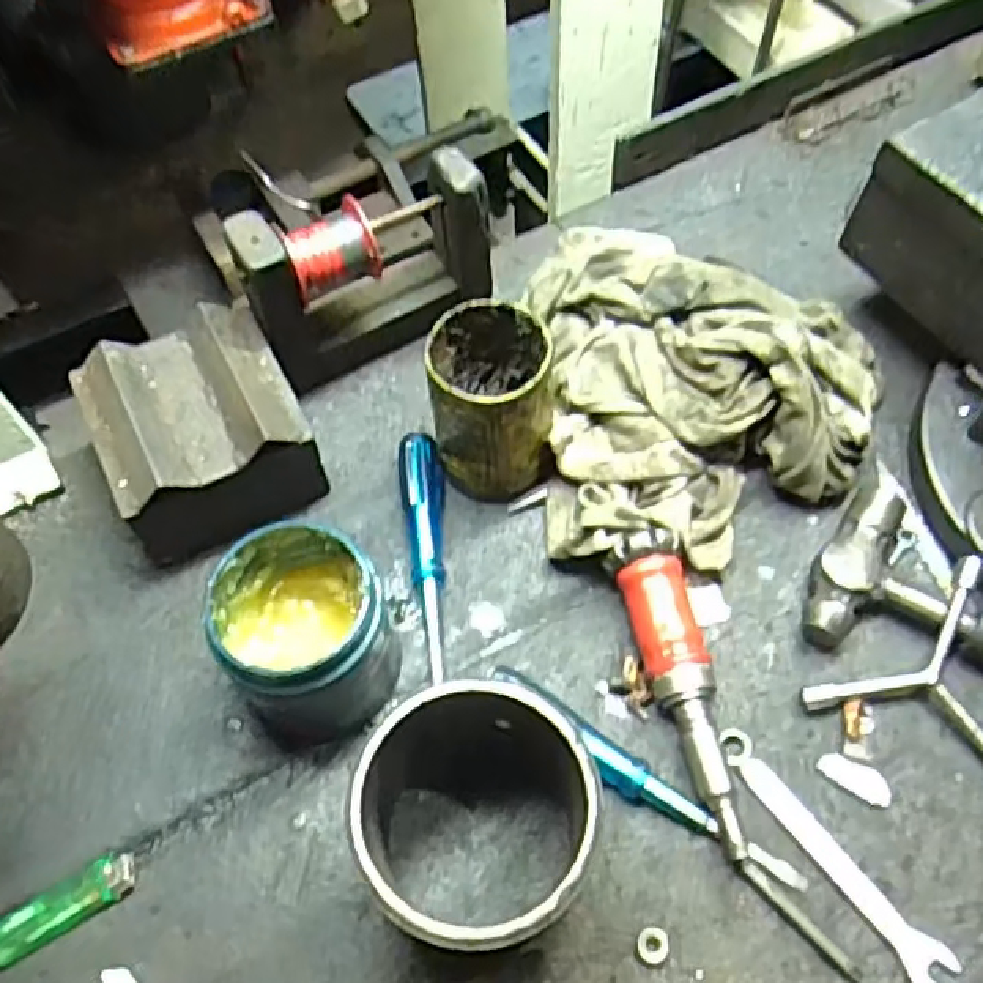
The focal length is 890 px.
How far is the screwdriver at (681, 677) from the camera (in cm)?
50.3
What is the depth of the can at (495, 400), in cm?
56.3
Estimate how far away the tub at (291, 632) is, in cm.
49.4
